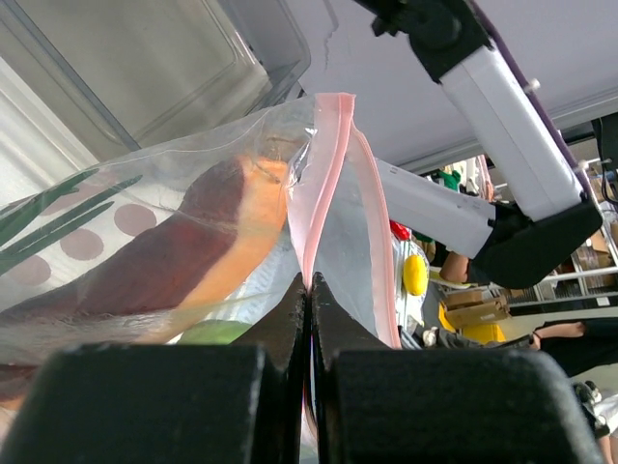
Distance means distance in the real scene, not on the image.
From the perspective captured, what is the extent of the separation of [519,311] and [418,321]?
3111mm

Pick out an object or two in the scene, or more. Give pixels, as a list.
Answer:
- zipper (330,174)

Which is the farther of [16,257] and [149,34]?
[149,34]

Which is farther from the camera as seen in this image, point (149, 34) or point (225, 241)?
point (149, 34)

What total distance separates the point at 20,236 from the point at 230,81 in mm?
378

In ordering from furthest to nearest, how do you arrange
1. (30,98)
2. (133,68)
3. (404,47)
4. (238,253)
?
(404,47)
(133,68)
(30,98)
(238,253)

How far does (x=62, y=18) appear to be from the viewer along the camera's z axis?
1.215ft

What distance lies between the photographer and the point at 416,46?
1.178 ft

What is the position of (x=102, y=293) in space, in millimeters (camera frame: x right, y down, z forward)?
(-164, 51, 294)

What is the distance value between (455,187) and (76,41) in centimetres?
129.3

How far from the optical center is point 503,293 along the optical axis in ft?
13.08

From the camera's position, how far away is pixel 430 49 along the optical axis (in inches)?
13.95

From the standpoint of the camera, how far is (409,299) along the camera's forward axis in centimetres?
98.5

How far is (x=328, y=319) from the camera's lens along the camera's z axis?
96 mm

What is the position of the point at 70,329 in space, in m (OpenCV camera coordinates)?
(-0.185, 0.078, 0.287)

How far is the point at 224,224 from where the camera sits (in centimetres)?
27.6

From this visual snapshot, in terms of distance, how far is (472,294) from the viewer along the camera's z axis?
4115 mm
